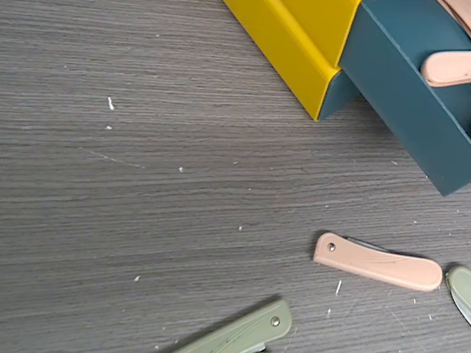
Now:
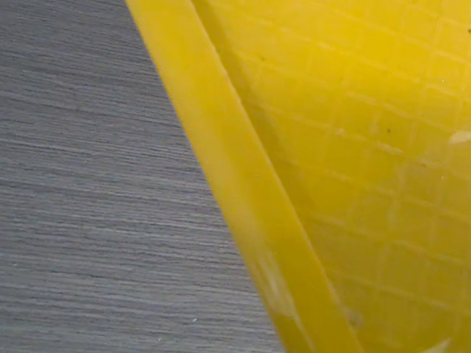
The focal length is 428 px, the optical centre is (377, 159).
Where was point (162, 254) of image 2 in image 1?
out of view
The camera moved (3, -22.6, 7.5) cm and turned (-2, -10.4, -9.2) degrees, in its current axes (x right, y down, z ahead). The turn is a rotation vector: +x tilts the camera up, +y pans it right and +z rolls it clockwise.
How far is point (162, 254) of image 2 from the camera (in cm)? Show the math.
Same point in image 1: out of view, so can't triangulate
Depth by eye ≈ 29.1 cm
